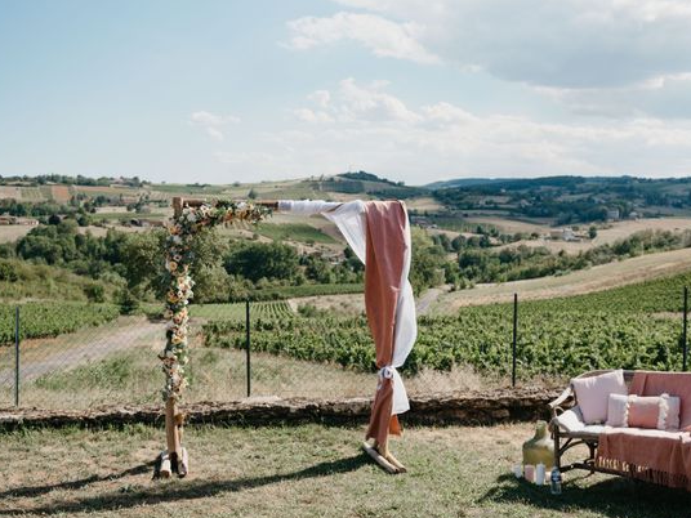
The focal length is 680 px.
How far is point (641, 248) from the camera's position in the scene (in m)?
77.8

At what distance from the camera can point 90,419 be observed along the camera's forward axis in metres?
8.21

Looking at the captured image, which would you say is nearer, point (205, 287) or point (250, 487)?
point (250, 487)

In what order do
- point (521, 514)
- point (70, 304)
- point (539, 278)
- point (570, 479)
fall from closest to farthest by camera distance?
point (521, 514) < point (570, 479) < point (70, 304) < point (539, 278)

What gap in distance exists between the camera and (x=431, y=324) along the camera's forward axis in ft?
90.2

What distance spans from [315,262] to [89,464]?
5594cm

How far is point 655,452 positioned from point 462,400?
3.09m

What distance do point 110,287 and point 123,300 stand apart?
10534 mm

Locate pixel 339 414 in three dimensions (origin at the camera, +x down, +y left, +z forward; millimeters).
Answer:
(1957, 72, 8515)

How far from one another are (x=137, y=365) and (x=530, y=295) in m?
30.8

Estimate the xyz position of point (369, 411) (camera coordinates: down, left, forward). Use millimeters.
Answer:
(1925, -301, 8510)

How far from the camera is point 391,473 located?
267 inches

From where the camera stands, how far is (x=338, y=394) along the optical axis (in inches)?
363

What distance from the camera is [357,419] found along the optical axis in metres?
8.53

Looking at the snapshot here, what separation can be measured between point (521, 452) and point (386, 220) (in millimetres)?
2998

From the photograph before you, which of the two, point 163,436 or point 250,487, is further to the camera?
point 163,436

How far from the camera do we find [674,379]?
6616 millimetres

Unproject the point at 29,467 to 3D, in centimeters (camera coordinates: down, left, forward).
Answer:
(214, 326, 700)

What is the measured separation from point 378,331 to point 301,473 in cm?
169

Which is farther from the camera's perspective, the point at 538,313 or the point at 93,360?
the point at 538,313

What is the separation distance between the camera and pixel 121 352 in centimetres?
2381

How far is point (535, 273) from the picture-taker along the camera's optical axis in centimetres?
6895

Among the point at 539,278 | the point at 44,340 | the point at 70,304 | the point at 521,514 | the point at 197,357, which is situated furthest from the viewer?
the point at 539,278
